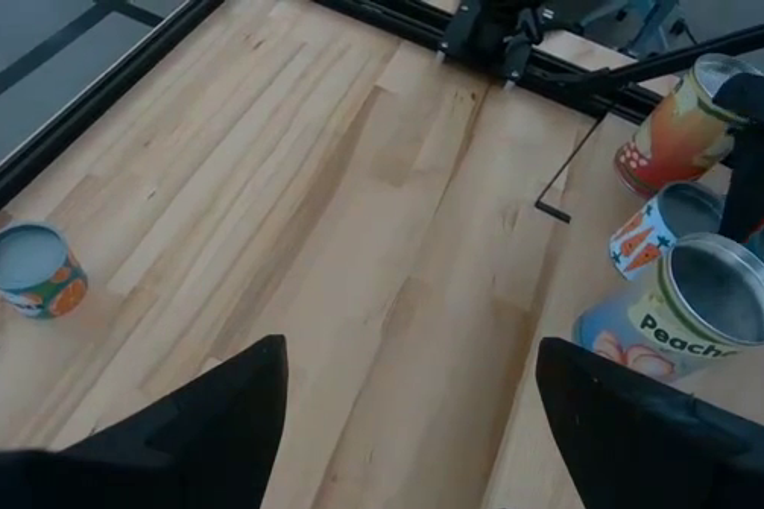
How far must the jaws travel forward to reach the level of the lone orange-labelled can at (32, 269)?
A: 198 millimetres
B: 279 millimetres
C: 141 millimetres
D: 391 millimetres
B: 279 millimetres
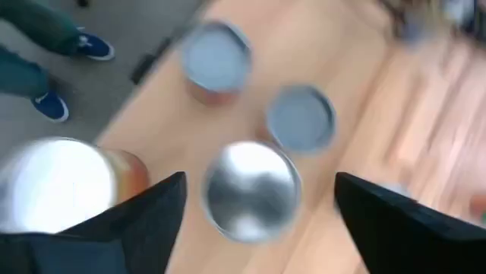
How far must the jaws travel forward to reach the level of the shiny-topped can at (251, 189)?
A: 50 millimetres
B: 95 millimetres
A: 50 millimetres
